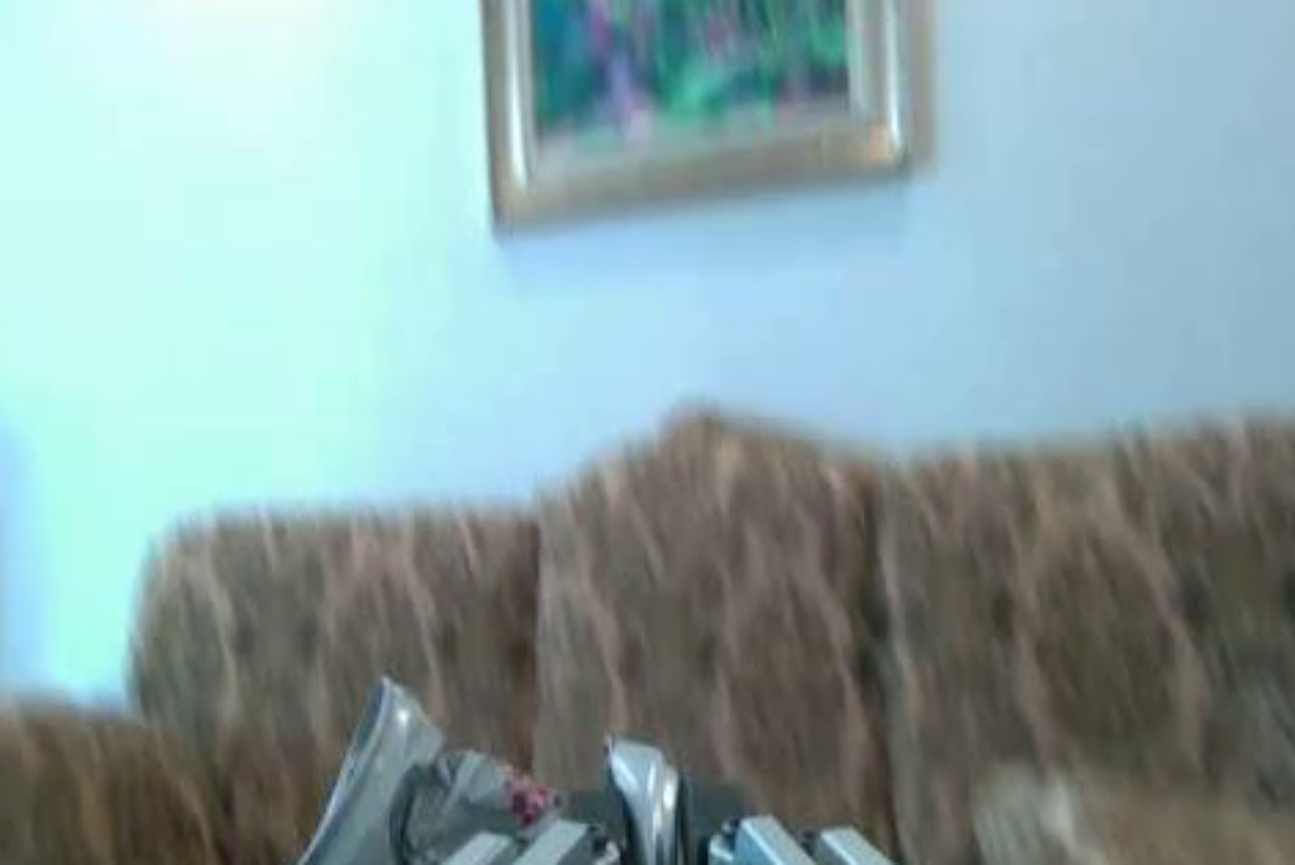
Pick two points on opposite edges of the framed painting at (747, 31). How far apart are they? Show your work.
Actual size ≈ 79.3 cm
Edge pixels: (486, 35), (900, 29)
Size in pixels = √((900 - 486)² + (35 - 29)²) = 414 px
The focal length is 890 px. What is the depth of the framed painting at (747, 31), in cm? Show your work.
Depth = focal length × actual size / size in pixels = 890 × 79.3 / 414 = 170.5 cm
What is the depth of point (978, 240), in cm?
162.3
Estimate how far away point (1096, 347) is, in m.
1.574
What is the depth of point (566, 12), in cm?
176.0
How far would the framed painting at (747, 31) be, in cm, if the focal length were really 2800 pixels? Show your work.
Depth = focal length × actual size / size in pixels = 2800 × 79.3 / 414 = 536.3 cm
